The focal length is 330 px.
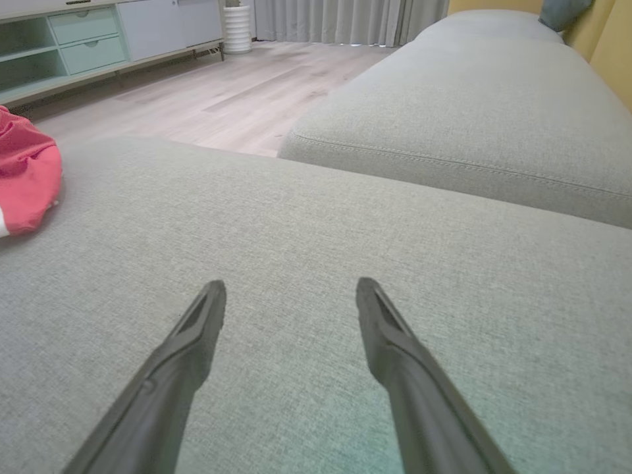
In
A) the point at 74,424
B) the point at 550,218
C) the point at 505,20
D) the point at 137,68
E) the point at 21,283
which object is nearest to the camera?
the point at 74,424

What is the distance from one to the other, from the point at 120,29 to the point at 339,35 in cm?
218.7

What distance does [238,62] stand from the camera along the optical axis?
2.82 metres

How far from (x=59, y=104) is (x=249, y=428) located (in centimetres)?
259.5

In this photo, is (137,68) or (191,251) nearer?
(191,251)

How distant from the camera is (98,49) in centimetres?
188.5

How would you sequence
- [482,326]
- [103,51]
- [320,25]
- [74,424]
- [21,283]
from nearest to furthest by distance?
[74,424] < [482,326] < [21,283] < [103,51] < [320,25]

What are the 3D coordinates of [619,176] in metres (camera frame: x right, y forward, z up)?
(0.361, 0.412, 0.072)

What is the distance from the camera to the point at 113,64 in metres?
1.99

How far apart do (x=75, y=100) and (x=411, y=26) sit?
287.5 centimetres

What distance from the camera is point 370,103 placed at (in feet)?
1.84

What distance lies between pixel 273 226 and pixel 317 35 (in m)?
3.90

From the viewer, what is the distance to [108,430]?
0.05m

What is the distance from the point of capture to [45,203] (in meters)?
0.25

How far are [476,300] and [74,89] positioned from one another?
2.94m

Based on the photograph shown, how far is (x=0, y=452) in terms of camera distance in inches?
4.58

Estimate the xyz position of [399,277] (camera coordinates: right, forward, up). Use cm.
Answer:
(5.0, 19.9, -2.5)

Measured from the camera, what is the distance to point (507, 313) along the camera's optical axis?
17.8 centimetres

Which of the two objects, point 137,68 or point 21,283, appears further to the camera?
point 137,68

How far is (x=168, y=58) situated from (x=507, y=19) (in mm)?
2515

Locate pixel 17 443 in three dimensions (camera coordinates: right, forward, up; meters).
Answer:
(-0.131, 0.119, -0.090)

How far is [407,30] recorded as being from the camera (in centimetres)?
318.7

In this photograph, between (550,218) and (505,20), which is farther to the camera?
(505,20)
